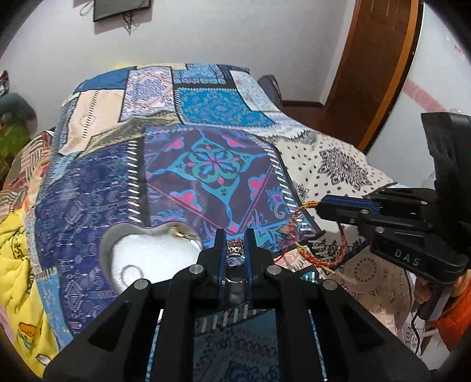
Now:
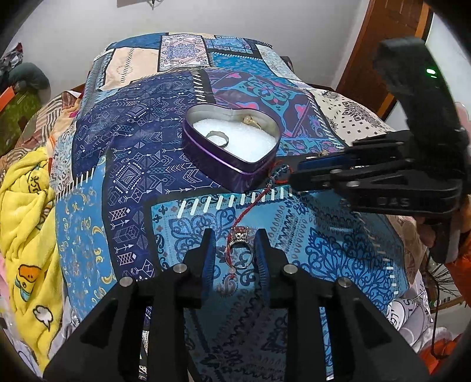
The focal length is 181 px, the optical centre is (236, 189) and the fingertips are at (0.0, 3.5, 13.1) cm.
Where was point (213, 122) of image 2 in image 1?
[135, 241]
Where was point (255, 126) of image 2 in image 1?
[183, 236]
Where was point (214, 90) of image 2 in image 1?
[148, 174]
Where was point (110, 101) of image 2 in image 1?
[55, 192]
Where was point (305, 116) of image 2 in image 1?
[262, 192]
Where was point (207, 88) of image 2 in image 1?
[142, 172]
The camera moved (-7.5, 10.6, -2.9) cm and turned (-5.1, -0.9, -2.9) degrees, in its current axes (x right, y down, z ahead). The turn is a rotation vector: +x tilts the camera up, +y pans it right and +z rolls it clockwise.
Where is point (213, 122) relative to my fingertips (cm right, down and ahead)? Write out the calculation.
Match in image 1: (135, 241)
Lens distortion: too large to triangulate
Estimated depth ≈ 18.5 cm
Right of the camera ≈ -2.5 cm
Down from the camera ≈ -7.3 cm
From the fingertips = (right, down, depth) − fingertips = (-2.5, -7.3, 18.5) − (0.0, 3.5, 13.1) = (-2.5, -10.8, 5.4) cm
Is that point where the fingertips would close? no
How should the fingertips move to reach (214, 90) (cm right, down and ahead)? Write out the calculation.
Match in image 1: (148, 174)
Lens distortion: too large to triangulate
Estimated depth ≈ 24.1 cm
Right of the camera ≈ -3.2 cm
Down from the camera ≈ -14.9 cm
From the fingertips = (right, down, depth) − fingertips = (-3.2, -14.9, 24.1) − (0.0, 3.5, 13.1) = (-3.2, -18.4, 11.0) cm
Is that point where the fingertips would close? no
